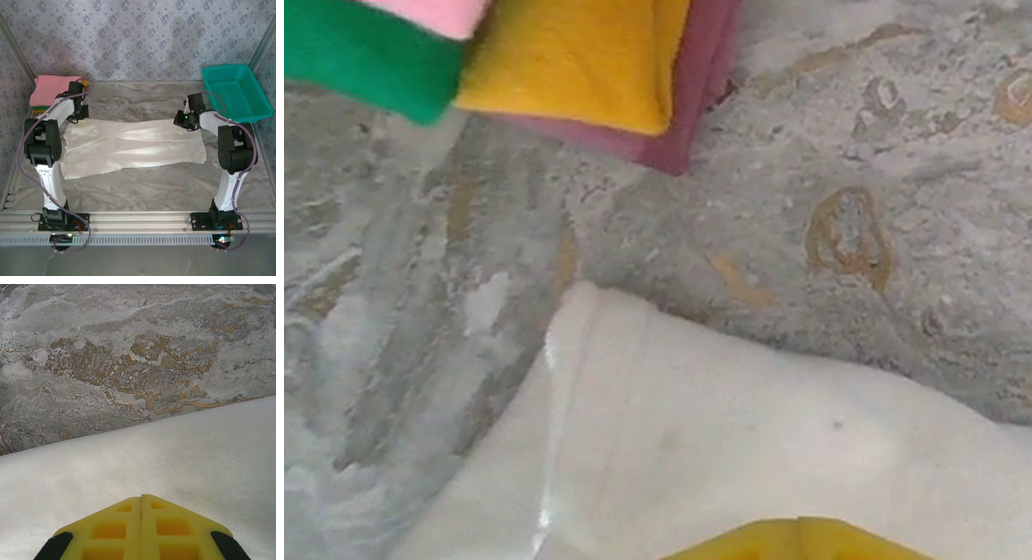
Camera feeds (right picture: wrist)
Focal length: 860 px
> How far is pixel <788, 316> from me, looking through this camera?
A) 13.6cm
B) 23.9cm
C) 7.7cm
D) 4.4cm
A
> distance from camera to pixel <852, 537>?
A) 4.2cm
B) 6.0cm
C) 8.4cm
C
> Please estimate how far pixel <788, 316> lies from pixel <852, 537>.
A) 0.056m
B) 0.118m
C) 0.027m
A
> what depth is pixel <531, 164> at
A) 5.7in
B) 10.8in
A
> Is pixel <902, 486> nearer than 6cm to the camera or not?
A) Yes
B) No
B
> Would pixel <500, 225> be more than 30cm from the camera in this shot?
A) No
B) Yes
A
